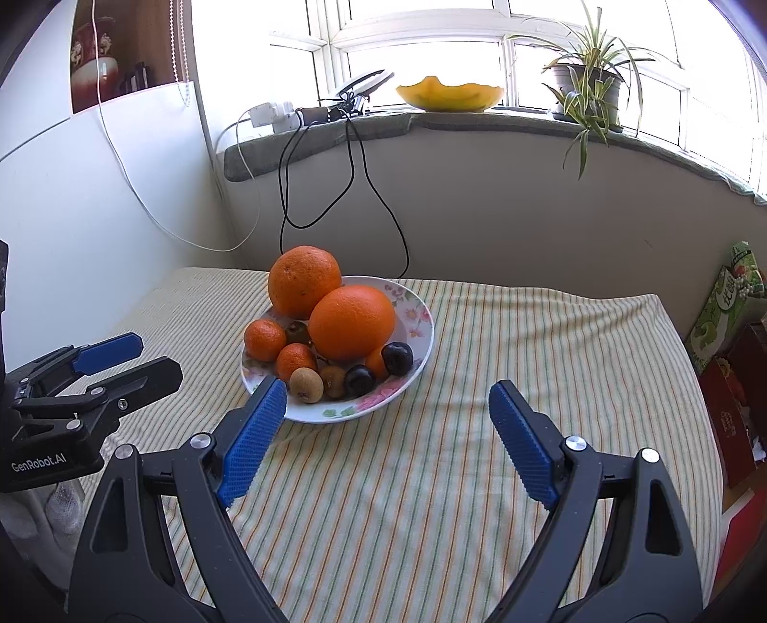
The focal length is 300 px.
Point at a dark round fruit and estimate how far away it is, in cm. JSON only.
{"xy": [398, 355], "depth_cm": 21.1}
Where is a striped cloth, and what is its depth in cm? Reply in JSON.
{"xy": [398, 513], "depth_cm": 15.2}
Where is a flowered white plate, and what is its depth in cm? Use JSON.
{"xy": [413, 327], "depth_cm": 25.7}
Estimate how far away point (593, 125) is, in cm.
23.4
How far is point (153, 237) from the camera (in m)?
0.423
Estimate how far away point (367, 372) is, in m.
0.213
